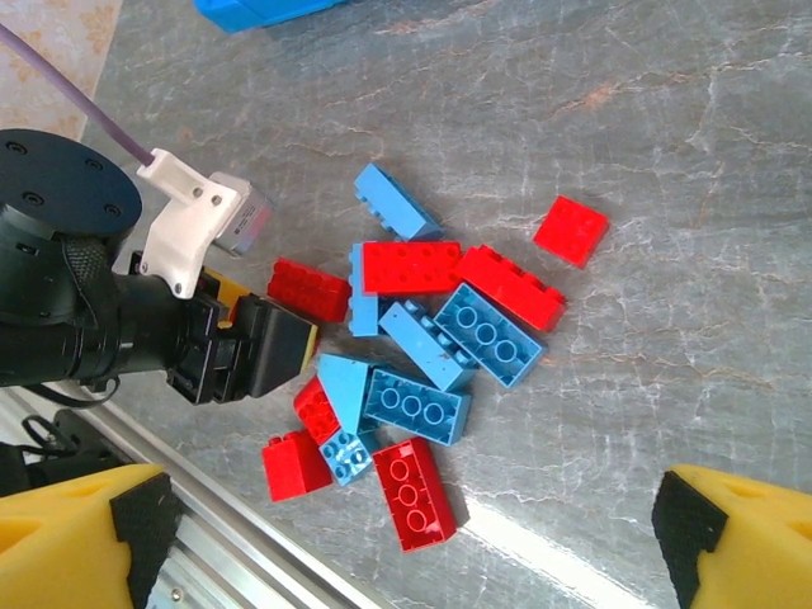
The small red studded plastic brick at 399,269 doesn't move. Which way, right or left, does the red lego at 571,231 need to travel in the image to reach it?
left
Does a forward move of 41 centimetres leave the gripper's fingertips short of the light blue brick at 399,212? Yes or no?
no
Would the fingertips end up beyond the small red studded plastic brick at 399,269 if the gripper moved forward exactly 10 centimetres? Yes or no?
no
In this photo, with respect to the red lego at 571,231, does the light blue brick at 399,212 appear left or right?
left
